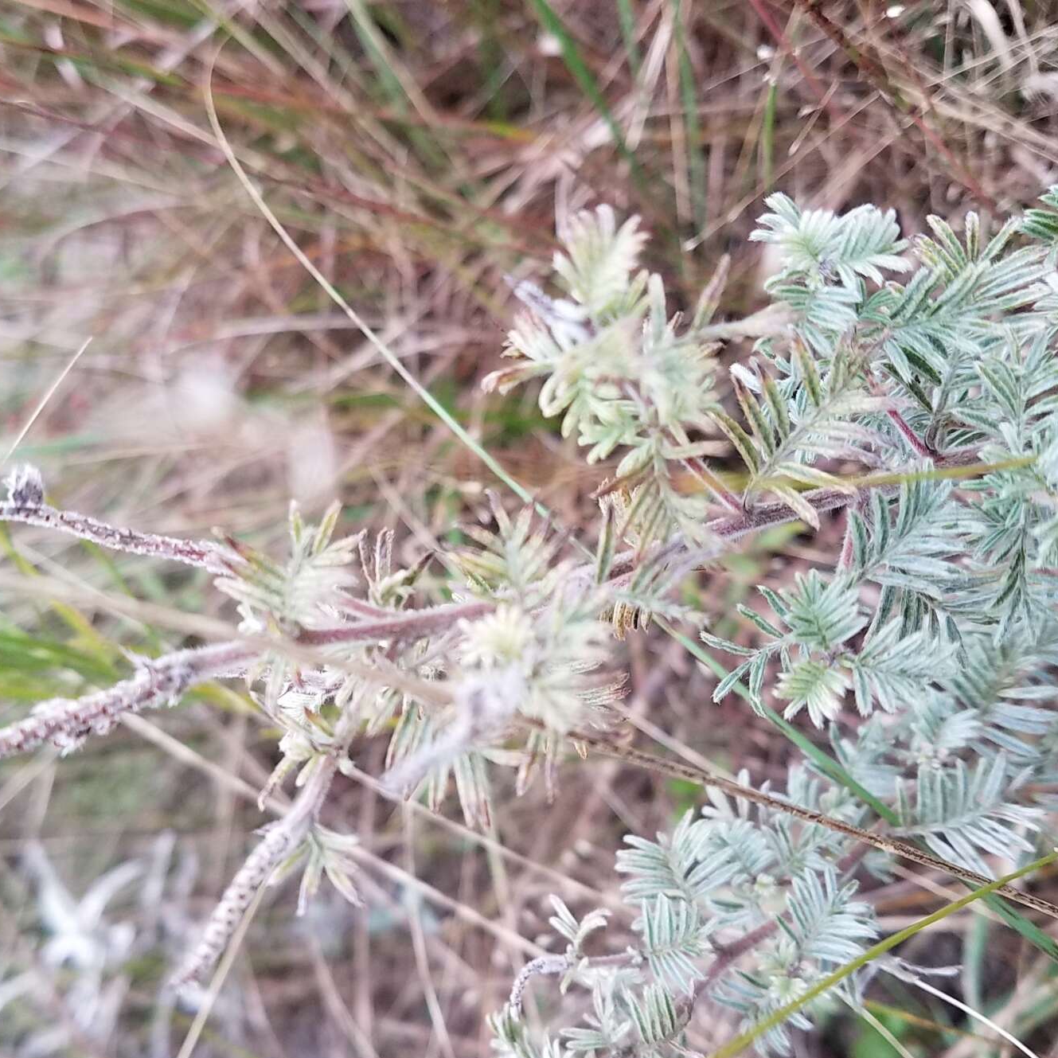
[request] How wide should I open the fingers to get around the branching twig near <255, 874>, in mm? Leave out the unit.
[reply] 3
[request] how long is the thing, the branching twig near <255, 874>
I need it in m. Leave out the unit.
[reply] 0.030
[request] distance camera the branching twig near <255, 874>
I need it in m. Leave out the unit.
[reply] 0.153
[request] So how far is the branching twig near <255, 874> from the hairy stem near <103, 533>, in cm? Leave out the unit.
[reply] 4.4
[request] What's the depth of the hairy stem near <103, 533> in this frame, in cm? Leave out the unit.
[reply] 16.3
